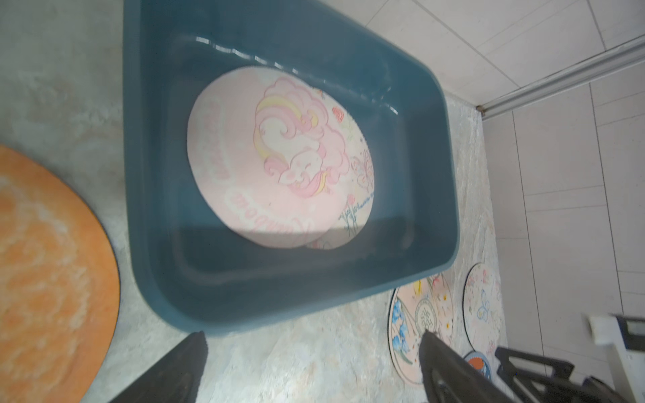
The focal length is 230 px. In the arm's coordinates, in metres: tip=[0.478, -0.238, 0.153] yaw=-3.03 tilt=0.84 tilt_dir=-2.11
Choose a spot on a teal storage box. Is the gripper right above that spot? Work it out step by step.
Teal storage box: at (164, 181)
Spot straight below the gripper: (236, 289)
Offset right in the picture ≈ -0.061 m
Offset up in the picture ≈ 0.082 m
Picture right, in the arm's axes = (cos(yaw), sin(yaw)) = (cos(-3.03), sin(-3.03)) = (-0.994, -0.111)
Picture up, in the arm's axes = (-sin(yaw), cos(yaw)) = (0.111, -0.994)
Move = offset right × picture right + offset up × picture up = -0.061 × (-0.994, -0.111) + 0.082 × (0.111, -0.994) = (0.070, -0.075) m
Target = tip + move = (0.478, -0.238) + (0.070, -0.075) = (0.548, -0.313) m
Length of the move = √(0.070² + (-0.075)²) = 0.103 m
Lined up (within 0.02 m)? 0.103 ≥ 0.02, so no
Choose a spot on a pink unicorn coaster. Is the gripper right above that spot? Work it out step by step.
Pink unicorn coaster: at (275, 157)
Spot straight below the gripper: (236, 289)
Offset right in the picture ≈ 0.028 m
Offset up in the picture ≈ 0.115 m
Picture right, in the arm's axes = (cos(yaw), sin(yaw)) = (cos(-3.03), sin(-3.03)) = (-0.994, -0.111)
Picture up, in the arm's axes = (-sin(yaw), cos(yaw)) = (0.111, -0.994)
Move = offset right × picture right + offset up × picture up = 0.028 × (-0.994, -0.111) + 0.115 × (0.111, -0.994) = (-0.015, -0.117) m
Target = tip + move = (0.478, -0.238) + (-0.015, -0.117) = (0.463, -0.355) m
Length of the move = √((-0.015)² + (-0.117)²) = 0.118 m
Lined up (within 0.02 m)? 0.118 ≥ 0.02, so no
